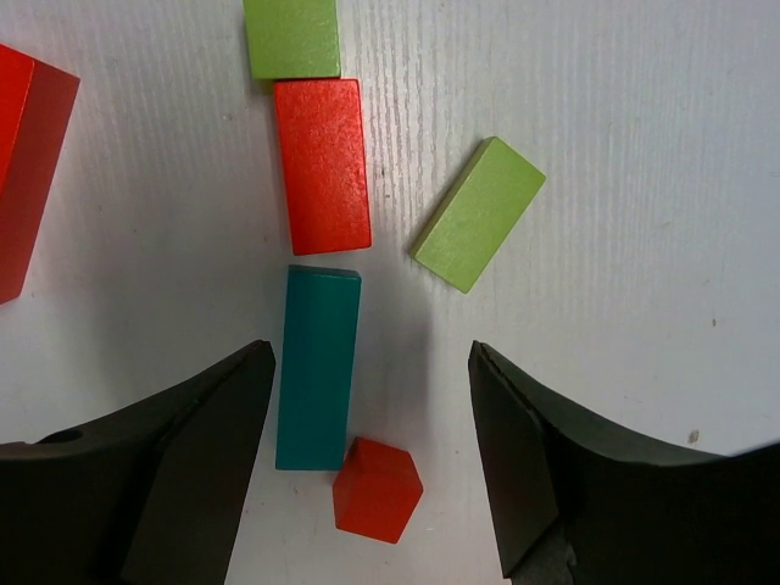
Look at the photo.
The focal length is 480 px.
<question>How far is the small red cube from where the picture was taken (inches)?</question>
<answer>7</answer>
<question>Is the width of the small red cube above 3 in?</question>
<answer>no</answer>
